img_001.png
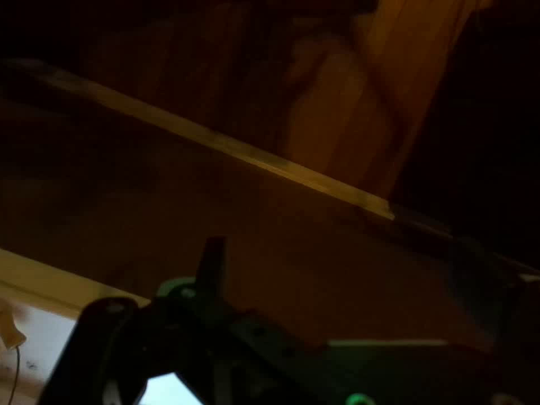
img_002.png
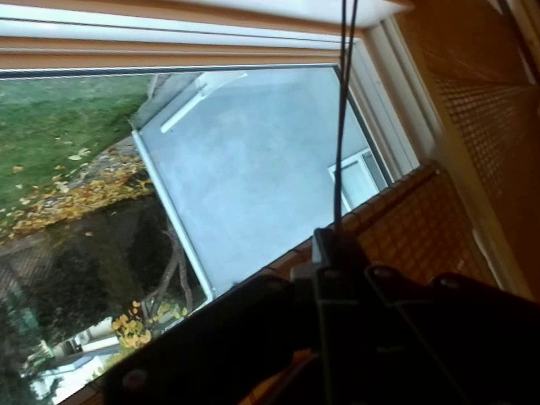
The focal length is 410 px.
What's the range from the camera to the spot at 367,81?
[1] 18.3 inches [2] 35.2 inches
[2] 35.2 inches
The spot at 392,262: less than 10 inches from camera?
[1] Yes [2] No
[2] No
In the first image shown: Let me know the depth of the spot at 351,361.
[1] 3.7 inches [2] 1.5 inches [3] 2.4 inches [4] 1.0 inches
[1] 3.7 inches
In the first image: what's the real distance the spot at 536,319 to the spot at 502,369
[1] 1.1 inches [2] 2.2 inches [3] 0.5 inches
[1] 1.1 inches
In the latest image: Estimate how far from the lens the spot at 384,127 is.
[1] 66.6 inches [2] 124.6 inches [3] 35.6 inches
[3] 35.6 inches
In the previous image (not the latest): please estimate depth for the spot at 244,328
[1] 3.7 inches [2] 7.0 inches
[1] 3.7 inches
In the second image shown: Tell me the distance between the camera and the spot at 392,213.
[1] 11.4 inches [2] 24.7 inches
[2] 24.7 inches
